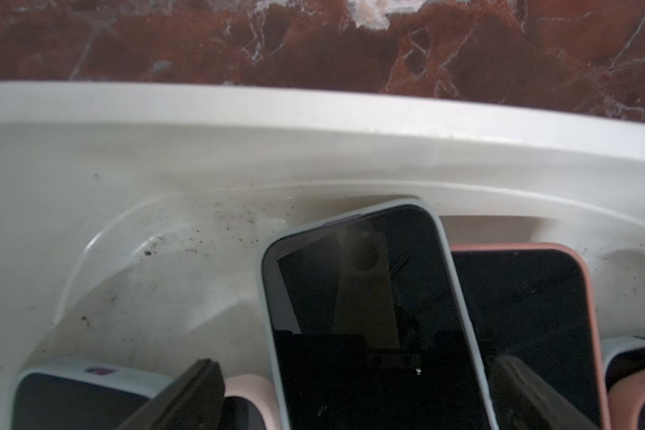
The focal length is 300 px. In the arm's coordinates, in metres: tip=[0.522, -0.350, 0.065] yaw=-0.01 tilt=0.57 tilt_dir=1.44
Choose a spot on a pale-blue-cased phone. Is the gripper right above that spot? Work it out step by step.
Pale-blue-cased phone: pixel (374, 309)
Spot straight below the gripper: (352, 356)
Error right in the picture ≈ 0.008 m
Error up in the picture ≈ 0.015 m
Picture right, in the arm's axes = (cos(yaw), sin(yaw)) = (cos(-0.01), sin(-0.01)) = (1.000, -0.010)
Picture up, in the arm's axes = (-sin(yaw), cos(yaw)) = (0.010, 1.000)
Move = error right × picture right + error up × picture up = 0.008 × (1.000, -0.010) + 0.015 × (0.010, 1.000) = (0.008, 0.015) m
Goal = tip + move = (0.522, -0.350) + (0.008, 0.015) = (0.530, -0.335) m
Distance to move = √(0.008² + 0.015²) = 0.017 m
Lined up (within 0.02 m)? 0.017 < 0.02, so yes
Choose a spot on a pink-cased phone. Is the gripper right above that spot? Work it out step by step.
Pink-cased phone: pixel (530, 300)
Spot straight below the gripper: (352, 356)
Error right in the picture ≈ 0.070 m
Error up in the picture ≈ 0.017 m
Picture right, in the arm's axes = (cos(yaw), sin(yaw)) = (cos(-0.01), sin(-0.01)) = (1.000, -0.010)
Picture up, in the arm's axes = (-sin(yaw), cos(yaw)) = (0.010, 1.000)
Move = error right × picture right + error up × picture up = 0.070 × (1.000, -0.010) + 0.017 × (0.010, 1.000) = (0.070, 0.016) m
Goal = tip + move = (0.522, -0.350) + (0.070, 0.016) = (0.592, -0.334) m
Distance to move = √(0.070² + 0.016²) = 0.072 m
Lined up (within 0.02 m)? 0.072 ≥ 0.02, so no
